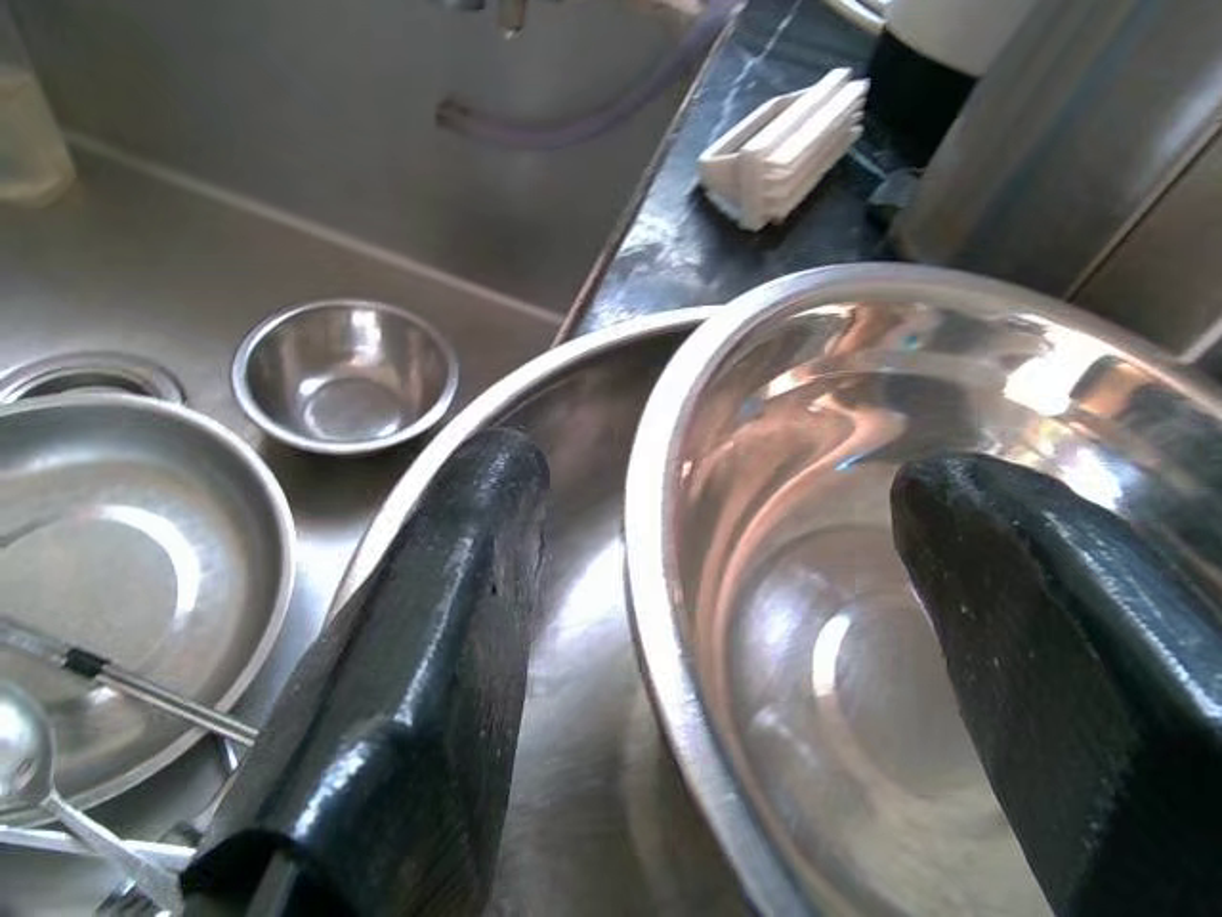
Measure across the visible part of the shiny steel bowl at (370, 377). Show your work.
Real span ~ 12.3 cm
Endpoints: (231, 377), (457, 377)
Span in the image = 457 - 231 = 226 px
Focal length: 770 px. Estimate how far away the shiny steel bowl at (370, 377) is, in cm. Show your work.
Distance = focal length * real span / span in the image = 770 * 12.3 / 226 = 41.9 cm
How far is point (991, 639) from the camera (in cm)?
7.8
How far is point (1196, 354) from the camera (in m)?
0.21
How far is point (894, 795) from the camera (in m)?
0.13
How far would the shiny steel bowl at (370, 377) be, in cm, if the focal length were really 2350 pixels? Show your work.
Distance = focal length * real span / span in the image = 2350 * 12.3 / 226 = 127.9 cm
